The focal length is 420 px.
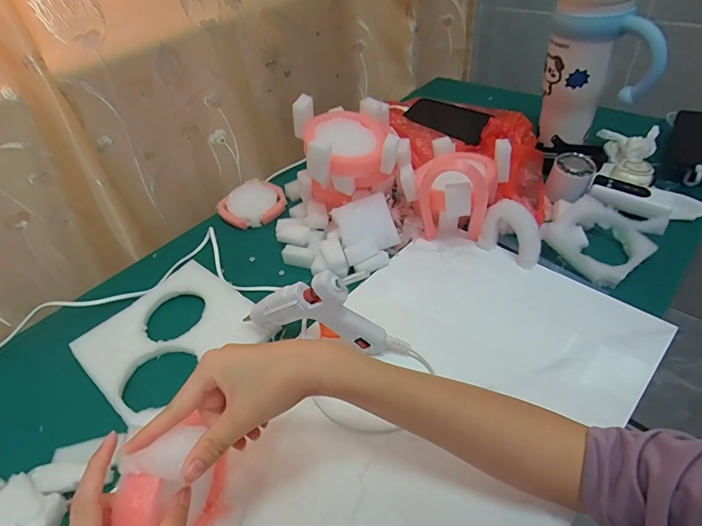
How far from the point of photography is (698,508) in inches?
9.15

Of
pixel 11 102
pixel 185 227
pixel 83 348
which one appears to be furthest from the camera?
pixel 185 227

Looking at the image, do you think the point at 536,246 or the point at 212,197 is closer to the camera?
the point at 536,246

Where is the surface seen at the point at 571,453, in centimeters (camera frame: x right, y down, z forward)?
(15.5, 13.3, 29.3)

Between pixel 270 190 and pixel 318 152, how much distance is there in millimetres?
213

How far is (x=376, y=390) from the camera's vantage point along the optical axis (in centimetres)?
27.4

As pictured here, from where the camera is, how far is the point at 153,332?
0.490 m

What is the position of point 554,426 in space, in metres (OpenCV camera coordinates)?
(0.146, 0.117, 0.299)

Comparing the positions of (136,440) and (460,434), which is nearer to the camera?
(136,440)

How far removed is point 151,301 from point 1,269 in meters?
0.267

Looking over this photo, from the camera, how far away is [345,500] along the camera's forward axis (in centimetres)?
34.8

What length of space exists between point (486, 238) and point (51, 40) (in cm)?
62.6

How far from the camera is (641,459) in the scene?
0.863 feet

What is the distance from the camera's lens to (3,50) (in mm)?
493

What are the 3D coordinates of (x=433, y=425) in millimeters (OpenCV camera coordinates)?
(57, 112, 287)

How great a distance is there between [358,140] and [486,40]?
952 mm

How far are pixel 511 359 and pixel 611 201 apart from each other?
11.49 inches

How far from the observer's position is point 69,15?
560 mm

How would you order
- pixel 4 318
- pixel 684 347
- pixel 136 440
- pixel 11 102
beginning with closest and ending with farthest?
pixel 136 440 < pixel 11 102 < pixel 4 318 < pixel 684 347

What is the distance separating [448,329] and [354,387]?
0.220 meters

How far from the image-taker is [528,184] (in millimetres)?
573

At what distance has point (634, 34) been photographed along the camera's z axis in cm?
52.9
